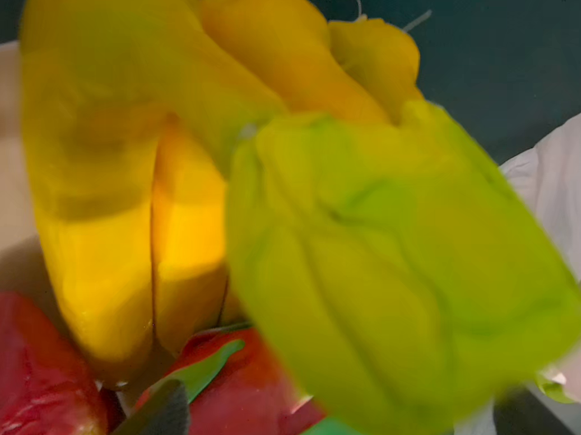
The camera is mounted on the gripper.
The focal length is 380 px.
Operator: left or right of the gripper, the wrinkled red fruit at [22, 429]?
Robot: left
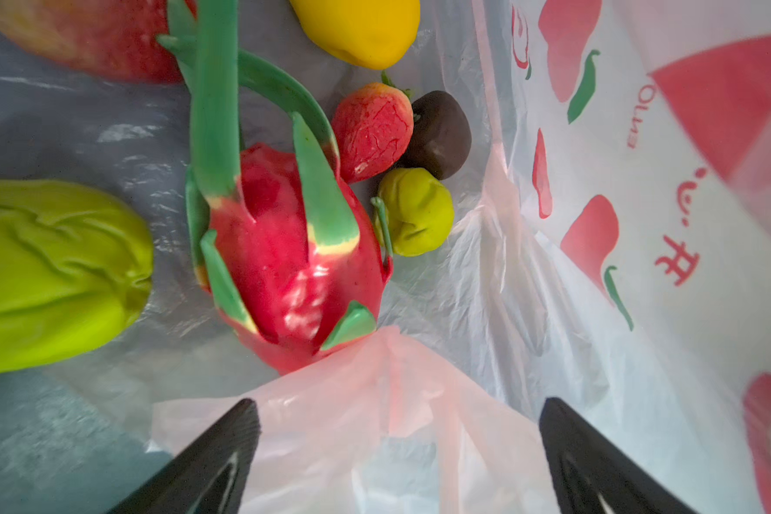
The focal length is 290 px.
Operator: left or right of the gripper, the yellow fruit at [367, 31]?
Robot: left
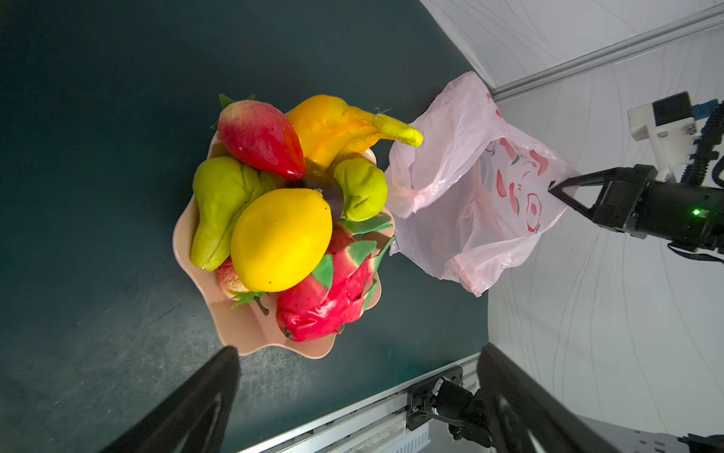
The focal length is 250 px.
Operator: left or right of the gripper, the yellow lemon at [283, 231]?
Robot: left
